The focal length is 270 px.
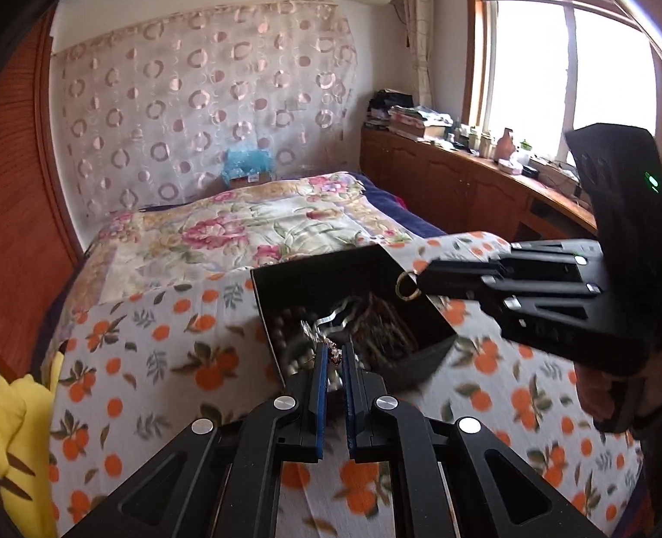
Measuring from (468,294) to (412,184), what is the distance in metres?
1.782

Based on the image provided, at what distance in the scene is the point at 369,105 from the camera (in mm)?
1942

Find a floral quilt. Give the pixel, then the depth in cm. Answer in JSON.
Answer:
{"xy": [248, 224], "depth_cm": 102.5}

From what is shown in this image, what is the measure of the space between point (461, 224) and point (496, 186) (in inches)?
13.81

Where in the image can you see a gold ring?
[407,286]

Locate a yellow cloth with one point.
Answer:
[15,423]

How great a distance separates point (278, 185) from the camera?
1315 mm

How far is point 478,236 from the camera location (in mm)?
407

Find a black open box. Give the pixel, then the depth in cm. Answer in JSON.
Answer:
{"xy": [291, 285], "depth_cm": 24.1}

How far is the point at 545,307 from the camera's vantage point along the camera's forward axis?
3.54 inches

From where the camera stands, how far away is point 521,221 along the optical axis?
1.052 m

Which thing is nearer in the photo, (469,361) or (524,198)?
(469,361)

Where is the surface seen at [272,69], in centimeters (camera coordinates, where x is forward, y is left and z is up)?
(149.2, 42.8, 145.3)

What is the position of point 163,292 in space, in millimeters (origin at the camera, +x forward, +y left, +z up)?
(272, 200, -25)

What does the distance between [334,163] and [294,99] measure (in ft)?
2.145

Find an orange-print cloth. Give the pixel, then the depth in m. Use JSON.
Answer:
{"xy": [162, 358], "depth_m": 0.205}

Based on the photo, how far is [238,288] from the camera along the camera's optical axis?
286 mm

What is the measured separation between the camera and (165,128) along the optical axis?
140.0 cm

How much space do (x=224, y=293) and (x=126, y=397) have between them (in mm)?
157

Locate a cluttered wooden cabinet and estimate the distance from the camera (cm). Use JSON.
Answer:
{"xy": [465, 173], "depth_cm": 129.9}

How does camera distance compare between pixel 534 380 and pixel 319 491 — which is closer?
pixel 319 491

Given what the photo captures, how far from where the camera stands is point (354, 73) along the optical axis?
5.657 ft

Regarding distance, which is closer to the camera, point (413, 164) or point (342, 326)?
point (342, 326)
